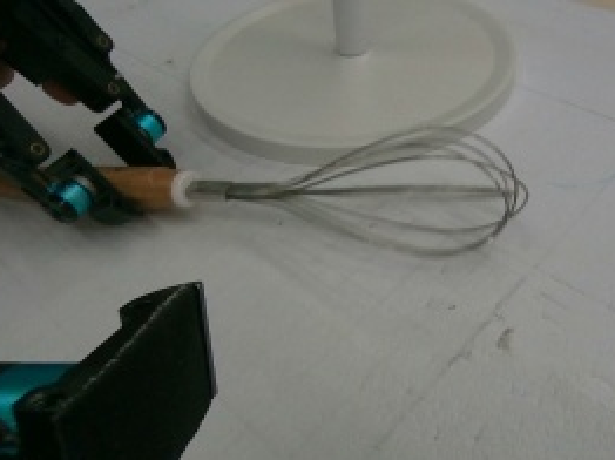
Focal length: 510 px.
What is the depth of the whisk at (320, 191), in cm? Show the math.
Actual size ≈ 19.2 cm
Endpoints: (120, 191), (526, 191)
Size in pixels = 526 - 120 = 406 px
Depth = focal length · actual size / size in pixels = 510 · 19.2 / 406 = 24.1 cm
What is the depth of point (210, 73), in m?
0.320
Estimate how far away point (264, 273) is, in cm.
22.4
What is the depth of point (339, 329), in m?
0.203
